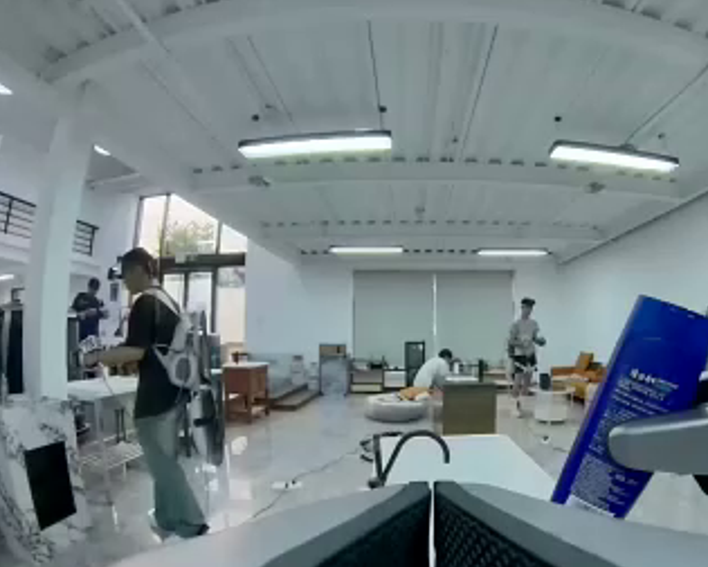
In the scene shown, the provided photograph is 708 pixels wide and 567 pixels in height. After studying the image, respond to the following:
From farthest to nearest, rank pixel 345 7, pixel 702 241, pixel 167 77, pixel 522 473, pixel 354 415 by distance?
pixel 354 415 → pixel 702 241 → pixel 167 77 → pixel 345 7 → pixel 522 473

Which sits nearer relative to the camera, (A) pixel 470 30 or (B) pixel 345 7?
(B) pixel 345 7

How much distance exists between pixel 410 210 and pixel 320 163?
5.276 ft

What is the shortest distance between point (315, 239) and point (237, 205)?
1264 millimetres

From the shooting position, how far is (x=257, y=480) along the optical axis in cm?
246.7

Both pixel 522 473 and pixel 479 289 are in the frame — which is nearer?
pixel 522 473

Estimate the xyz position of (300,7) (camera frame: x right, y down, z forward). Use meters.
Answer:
(-0.318, -1.352, 1.465)

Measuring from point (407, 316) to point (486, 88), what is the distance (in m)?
3.758

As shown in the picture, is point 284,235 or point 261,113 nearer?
point 261,113

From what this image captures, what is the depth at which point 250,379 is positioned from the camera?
432.8cm

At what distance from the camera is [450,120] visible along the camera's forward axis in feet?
8.401

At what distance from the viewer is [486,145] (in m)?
2.830

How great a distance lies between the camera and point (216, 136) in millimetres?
2942

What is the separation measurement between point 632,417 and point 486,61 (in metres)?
2.397

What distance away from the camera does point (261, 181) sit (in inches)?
121.86

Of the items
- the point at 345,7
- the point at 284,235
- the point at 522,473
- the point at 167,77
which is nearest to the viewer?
the point at 522,473

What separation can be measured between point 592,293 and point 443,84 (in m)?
4.300

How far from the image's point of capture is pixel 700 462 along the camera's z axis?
0.331 ft

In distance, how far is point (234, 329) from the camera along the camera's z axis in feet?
19.296

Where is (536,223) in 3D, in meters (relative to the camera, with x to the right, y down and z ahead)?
(2.679, -0.942, 4.555)

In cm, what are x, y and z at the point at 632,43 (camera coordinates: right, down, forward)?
(140.1, -134.8, 123.3)

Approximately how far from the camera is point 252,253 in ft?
19.570

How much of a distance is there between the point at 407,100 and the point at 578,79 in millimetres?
1239
